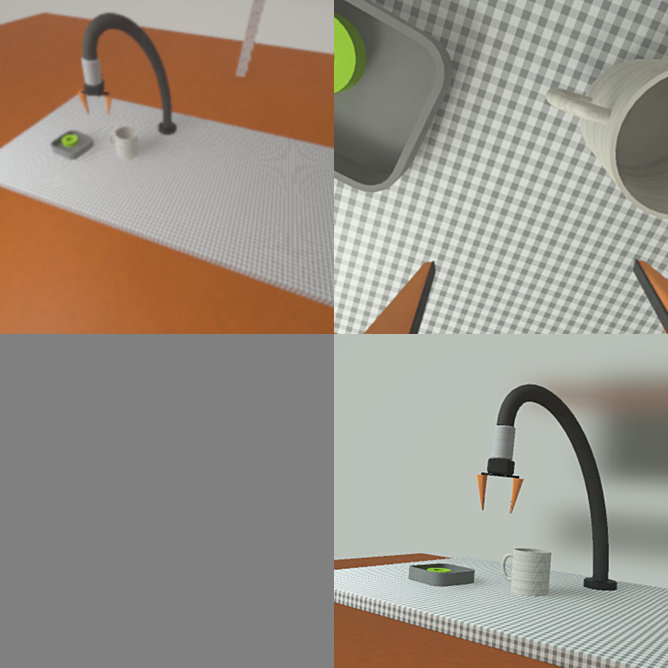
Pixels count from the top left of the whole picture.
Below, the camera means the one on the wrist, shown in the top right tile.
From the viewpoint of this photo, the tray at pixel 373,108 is 28.7 cm away.
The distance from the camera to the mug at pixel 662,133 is 27.9 cm.
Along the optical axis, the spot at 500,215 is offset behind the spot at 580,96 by 6.5 cm.
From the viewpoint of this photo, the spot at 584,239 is 31.9 cm away.
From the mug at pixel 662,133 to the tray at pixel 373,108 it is 24.5 cm.
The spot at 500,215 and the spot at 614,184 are 10.9 cm apart.
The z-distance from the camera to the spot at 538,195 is 30.7 cm.
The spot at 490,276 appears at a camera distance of 33.8 cm.
